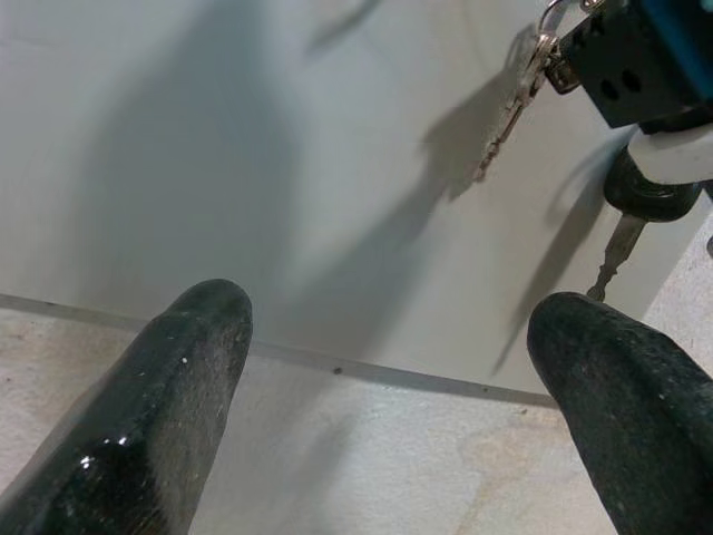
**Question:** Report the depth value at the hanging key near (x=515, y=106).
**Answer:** Close to 17.1 centimetres.

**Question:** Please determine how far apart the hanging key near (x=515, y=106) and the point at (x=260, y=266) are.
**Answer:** Somewhere around 11.4 centimetres.

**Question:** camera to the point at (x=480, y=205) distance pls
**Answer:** The point at (x=480, y=205) sits about 18.6 centimetres away.

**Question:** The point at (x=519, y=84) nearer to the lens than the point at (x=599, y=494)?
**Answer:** No.

